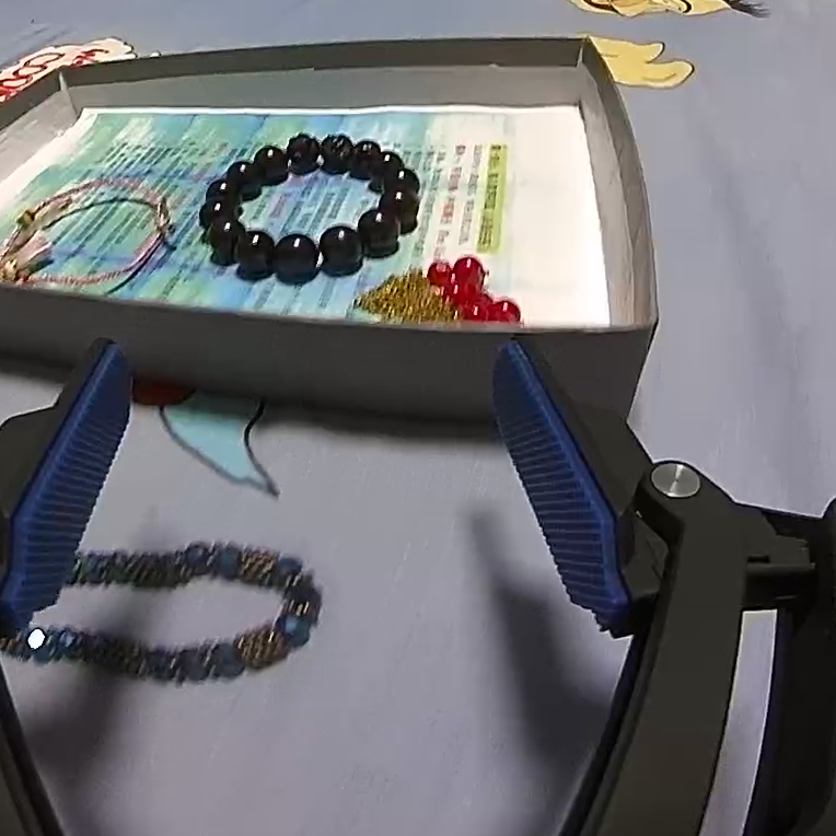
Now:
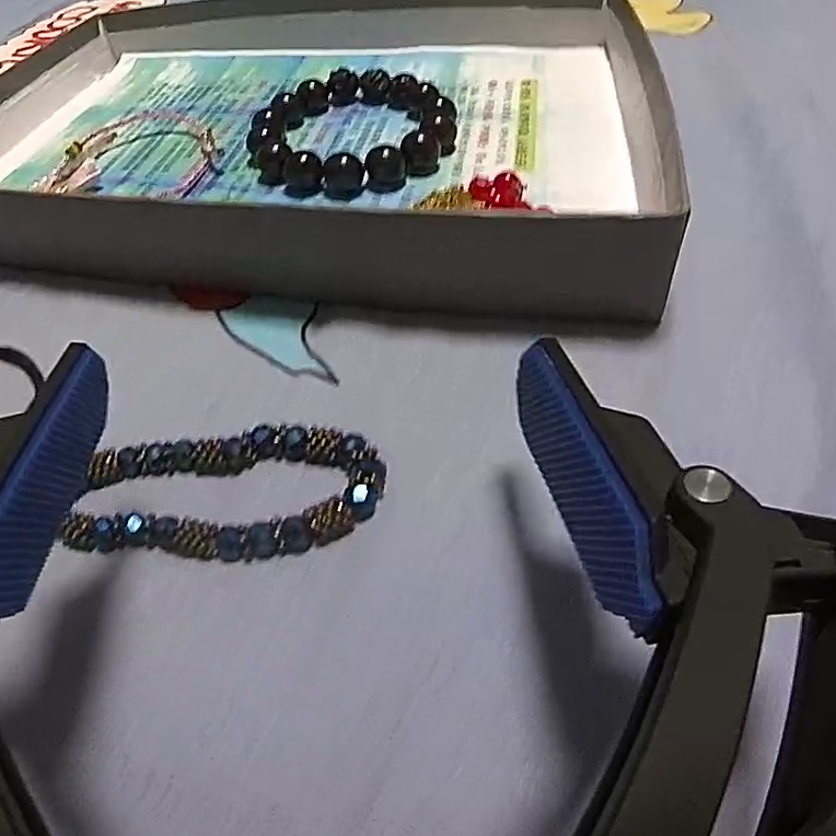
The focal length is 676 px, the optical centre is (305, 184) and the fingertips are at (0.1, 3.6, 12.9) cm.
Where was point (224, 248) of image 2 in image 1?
[169, 339]
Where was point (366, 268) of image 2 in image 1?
[315, 365]
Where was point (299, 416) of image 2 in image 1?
[234, 534]
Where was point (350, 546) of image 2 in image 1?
[284, 670]
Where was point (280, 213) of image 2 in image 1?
[224, 310]
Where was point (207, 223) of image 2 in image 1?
[146, 321]
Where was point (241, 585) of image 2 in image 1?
[174, 704]
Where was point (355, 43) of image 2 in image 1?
[320, 101]
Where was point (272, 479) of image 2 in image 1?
[205, 598]
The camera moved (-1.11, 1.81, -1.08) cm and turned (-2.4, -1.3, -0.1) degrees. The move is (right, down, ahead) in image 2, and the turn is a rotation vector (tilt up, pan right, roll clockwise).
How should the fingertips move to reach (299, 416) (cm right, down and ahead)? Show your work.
Match in image 1: (234, 534)
Lens distortion: too large to triangulate
Estimated depth: about 15.5 cm
Right of the camera: about -0.2 cm
Down from the camera: about 5.5 cm
From the fingertips = (right, down, depth) - fingertips = (-0.2, 5.5, 15.5) - (0.1, 3.6, 12.9) = (-0.3, 1.9, 2.6) cm
Is that point where the fingertips would close? no
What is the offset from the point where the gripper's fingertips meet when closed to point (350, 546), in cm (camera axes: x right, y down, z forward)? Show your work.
Match in image 1: (284, 670)
Lens distortion: too large to triangulate
Estimated depth: about 12.3 cm
Right of the camera: about 0.9 cm
Down from the camera: about 7.4 cm
From the fingertips = (right, down, depth) - fingertips = (0.9, 7.4, 12.3) - (0.1, 3.6, 12.9) = (0.8, 3.8, -0.6) cm
Is that point where the fingertips would close? no
